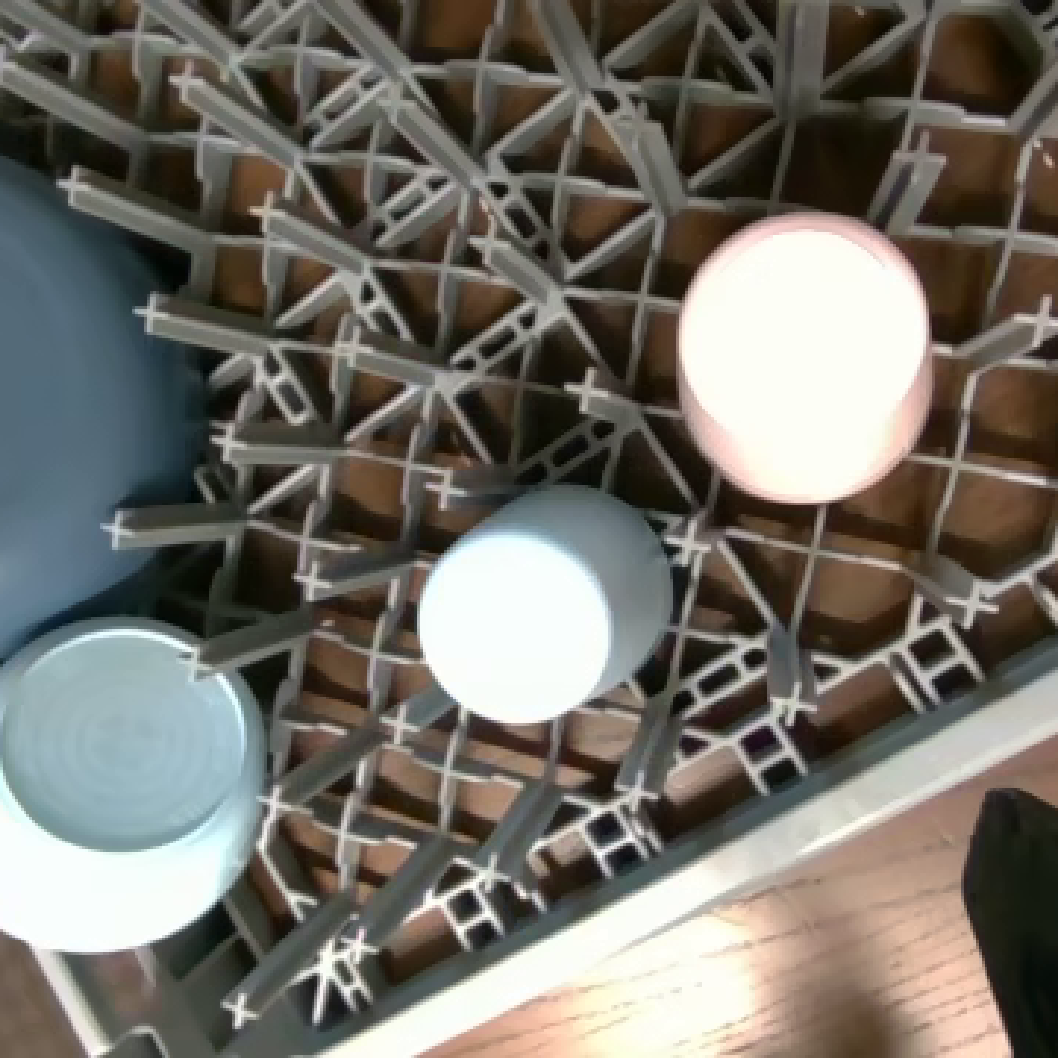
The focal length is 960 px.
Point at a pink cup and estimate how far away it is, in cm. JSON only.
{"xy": [806, 371], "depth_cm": 22.8}
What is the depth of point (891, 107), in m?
0.317
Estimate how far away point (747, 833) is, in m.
0.338
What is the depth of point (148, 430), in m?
0.345
